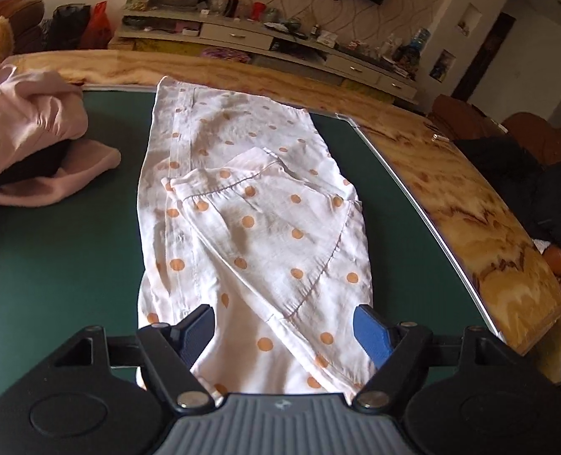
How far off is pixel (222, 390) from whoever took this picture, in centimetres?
21 cm
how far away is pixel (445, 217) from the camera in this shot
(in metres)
0.55 m
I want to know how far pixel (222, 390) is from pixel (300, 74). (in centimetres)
222 cm
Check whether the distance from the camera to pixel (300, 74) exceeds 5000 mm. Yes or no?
no
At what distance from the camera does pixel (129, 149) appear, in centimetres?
36 cm
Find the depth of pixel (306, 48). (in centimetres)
203 cm
